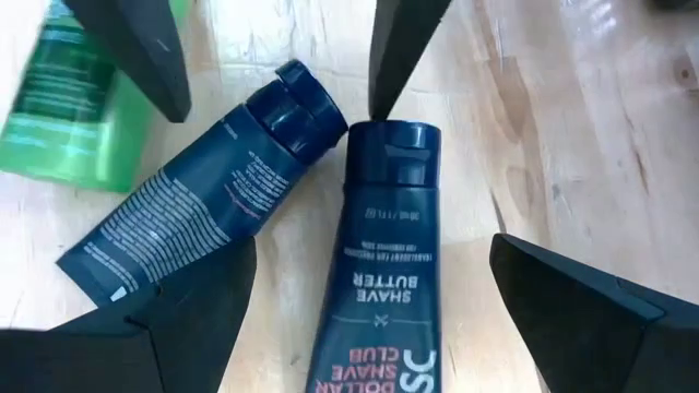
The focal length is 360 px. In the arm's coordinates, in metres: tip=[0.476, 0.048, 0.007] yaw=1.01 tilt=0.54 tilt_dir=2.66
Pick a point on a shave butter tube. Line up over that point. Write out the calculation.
Shave butter tube: pixel (376, 272)
Spot straight below the gripper: (382, 255)
Error right in the image ≈ -0.002 m
Error up in the image ≈ -0.005 m
Image right, in the arm's axes = (cos(yaw), sin(yaw)) = (cos(1.01), sin(1.01)) = (0.532, 0.847)
Image up, in the arm's axes = (-sin(yaw), cos(yaw)) = (-0.847, 0.532)
Move = error right × image right + error up × image up = -0.002 × (0.532, 0.847) + (-0.005) × (-0.847, 0.532) = (0.003, -0.004) m
Target = tip + move = (0.476, 0.048) + (0.003, -0.004) = (0.479, 0.044) m
Length of the move = √(0.003² + (-0.004)²) = 0.005 m
Lined up before moving (within 0.02 m)? 0.005 < 0.02, so yes
